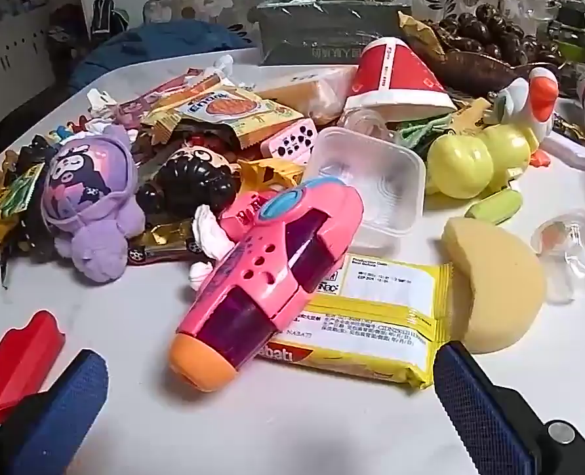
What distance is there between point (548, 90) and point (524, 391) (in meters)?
0.20

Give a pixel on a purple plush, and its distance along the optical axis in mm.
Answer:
(91, 196), 223 mm

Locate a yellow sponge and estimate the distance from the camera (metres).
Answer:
[494,282], 0.194 metres

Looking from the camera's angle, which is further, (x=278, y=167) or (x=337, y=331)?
(x=278, y=167)

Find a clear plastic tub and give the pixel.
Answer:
(370, 184)

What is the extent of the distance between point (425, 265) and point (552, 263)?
0.08 meters

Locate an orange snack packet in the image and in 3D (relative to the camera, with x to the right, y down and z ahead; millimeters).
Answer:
(219, 108), at (-54, -97, 287)

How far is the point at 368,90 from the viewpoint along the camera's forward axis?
31.6cm

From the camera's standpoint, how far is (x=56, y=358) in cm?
19.3

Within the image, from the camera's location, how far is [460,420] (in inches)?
3.64

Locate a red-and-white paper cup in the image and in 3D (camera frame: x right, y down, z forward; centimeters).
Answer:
[393,76], at (8.6, -13.6, 31.5)

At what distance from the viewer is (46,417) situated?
2.80 inches

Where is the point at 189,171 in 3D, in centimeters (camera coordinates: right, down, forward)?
(-6.6, -4.2, 25.0)

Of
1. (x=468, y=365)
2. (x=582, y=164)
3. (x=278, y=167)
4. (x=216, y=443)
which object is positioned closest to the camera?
(x=468, y=365)

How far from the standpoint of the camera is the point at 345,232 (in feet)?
0.59

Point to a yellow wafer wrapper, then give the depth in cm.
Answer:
[370, 321], 18.5 cm

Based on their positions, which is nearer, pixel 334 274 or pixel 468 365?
pixel 468 365

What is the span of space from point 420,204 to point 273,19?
1.454 feet

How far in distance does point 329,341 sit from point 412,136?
20.3 cm

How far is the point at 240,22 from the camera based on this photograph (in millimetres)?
1482

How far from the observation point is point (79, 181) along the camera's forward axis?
220 millimetres

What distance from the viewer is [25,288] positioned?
24.1 centimetres

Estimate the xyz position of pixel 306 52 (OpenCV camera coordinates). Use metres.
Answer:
(0.024, -0.281, 0.569)
